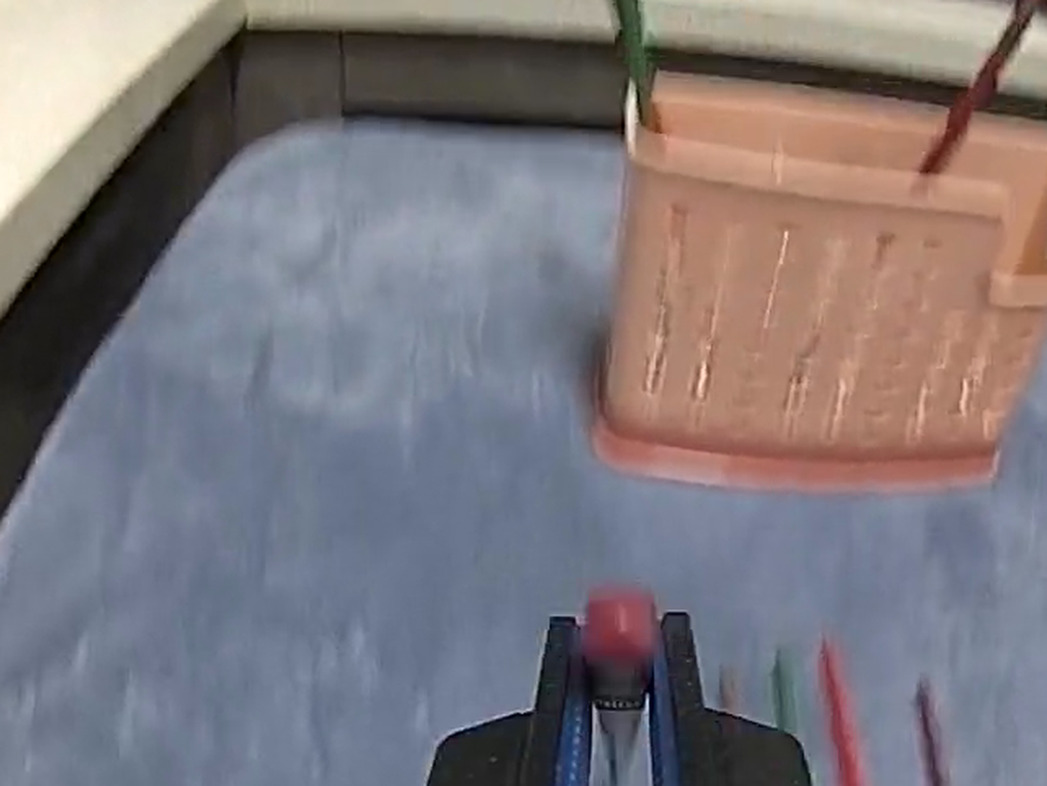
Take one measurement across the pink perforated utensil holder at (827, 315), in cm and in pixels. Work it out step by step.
Real size ≈ 16.4 cm
Edges: (822, 486), (862, 98)
Size in the image = sqrt((862 - 822)^2 + (486 - 98)^2) = 390 px
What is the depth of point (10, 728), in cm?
29.2
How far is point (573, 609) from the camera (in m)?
0.365
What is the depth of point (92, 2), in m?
0.652
